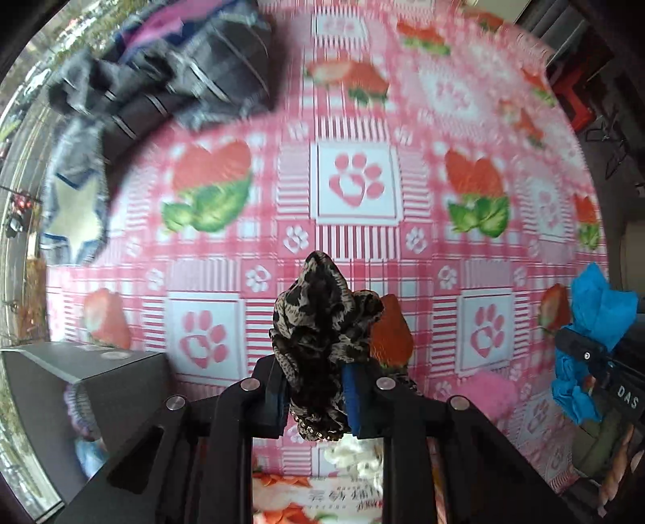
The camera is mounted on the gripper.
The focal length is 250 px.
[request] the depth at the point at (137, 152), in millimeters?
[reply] approximately 181 millimeters
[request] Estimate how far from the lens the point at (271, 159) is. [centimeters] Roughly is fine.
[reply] approximately 18 centimeters
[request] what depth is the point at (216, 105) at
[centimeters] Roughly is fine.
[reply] approximately 17 centimeters
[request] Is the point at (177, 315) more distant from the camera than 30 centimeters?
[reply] no
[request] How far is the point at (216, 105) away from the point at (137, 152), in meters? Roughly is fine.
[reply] approximately 0.10 meters
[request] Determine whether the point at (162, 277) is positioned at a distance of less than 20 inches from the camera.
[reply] yes
